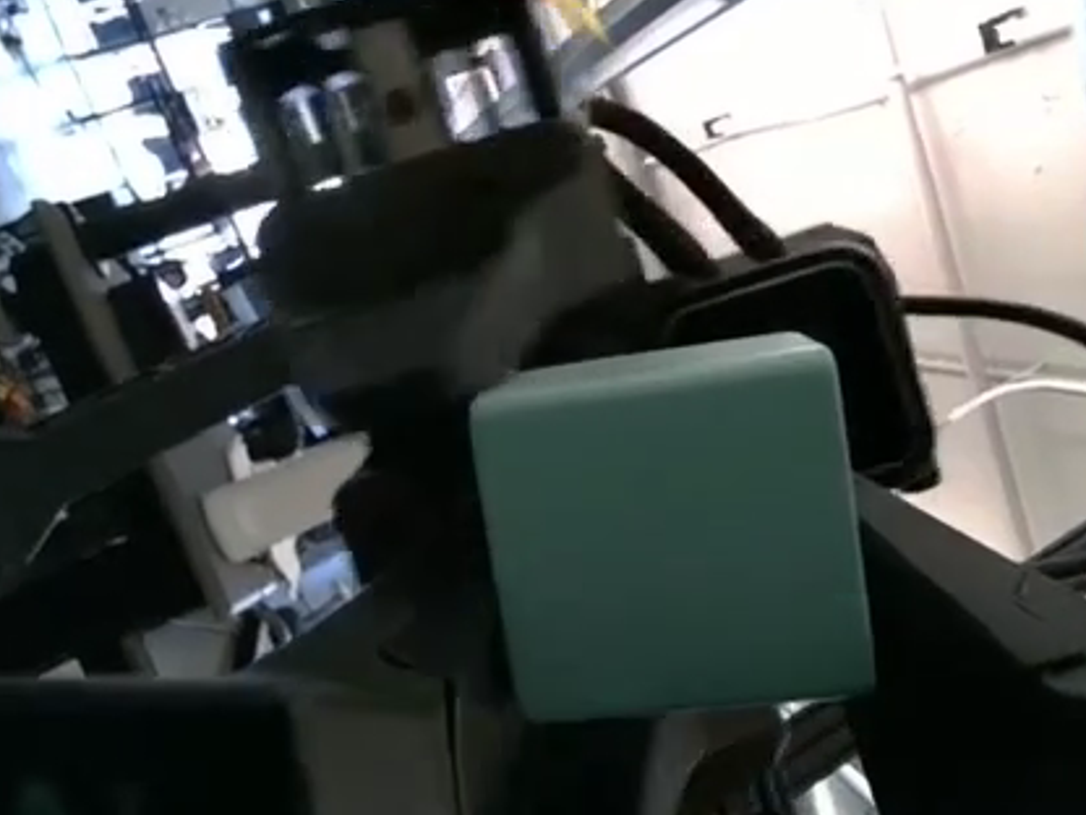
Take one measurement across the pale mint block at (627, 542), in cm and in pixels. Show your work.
Physical size ~ 3.3 cm
Opposite edges: (491, 562), (858, 510)
Size in pixels = sqrt((858 - 491)**2 + (562 - 510)**2) = 371 px
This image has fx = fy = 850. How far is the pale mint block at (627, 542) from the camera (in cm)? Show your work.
Depth = focal length * physical size / size in pixels = 850 * 3.3 / 371 = 7.6 cm
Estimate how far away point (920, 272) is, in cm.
260.7
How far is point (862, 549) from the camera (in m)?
0.08
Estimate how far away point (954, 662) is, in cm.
6.5
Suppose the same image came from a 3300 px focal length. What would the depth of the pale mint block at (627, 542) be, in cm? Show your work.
Depth = focal length * physical size / size in pixels = 3300 * 3.3 / 371 = 29.4 cm
